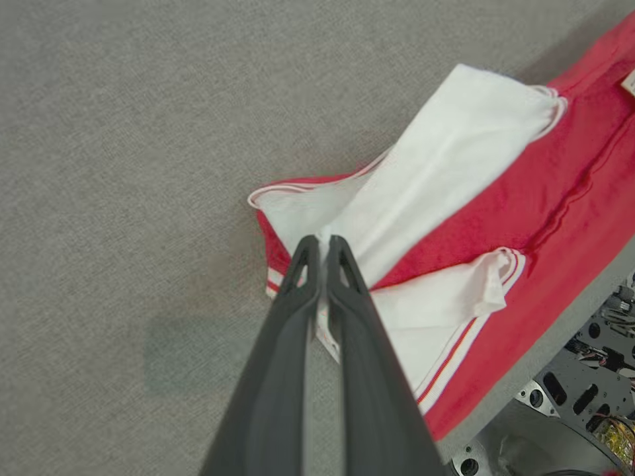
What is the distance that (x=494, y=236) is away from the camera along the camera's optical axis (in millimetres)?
237

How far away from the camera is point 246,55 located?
205 millimetres

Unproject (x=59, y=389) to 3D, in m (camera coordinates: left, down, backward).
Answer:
(0.145, 0.086, -0.176)

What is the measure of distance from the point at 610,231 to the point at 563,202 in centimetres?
6.1

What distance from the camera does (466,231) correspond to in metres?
0.232

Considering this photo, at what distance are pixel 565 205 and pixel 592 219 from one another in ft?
0.100

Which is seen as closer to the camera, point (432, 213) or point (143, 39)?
point (432, 213)

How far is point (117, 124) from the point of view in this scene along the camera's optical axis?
187mm

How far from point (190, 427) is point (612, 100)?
411 mm

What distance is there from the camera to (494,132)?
12.8 centimetres

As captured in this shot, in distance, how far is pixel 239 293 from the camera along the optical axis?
0.198 metres

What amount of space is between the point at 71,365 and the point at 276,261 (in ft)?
0.426

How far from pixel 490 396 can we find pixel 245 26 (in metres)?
0.326

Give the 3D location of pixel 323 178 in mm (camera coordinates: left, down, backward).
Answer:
(-4, -40, -210)

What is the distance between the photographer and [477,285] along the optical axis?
0.218 metres

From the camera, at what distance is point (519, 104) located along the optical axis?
0.428ft

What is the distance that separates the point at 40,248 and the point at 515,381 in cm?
34.6

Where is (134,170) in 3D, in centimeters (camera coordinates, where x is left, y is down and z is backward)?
(10.9, -4.1, -18.8)

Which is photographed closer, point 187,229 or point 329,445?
point 187,229

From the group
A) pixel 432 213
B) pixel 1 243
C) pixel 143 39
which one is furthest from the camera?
pixel 143 39

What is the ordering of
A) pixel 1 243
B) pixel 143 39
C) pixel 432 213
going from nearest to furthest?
pixel 432 213 → pixel 1 243 → pixel 143 39

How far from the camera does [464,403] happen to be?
0.231m

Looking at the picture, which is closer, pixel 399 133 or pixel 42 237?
pixel 42 237
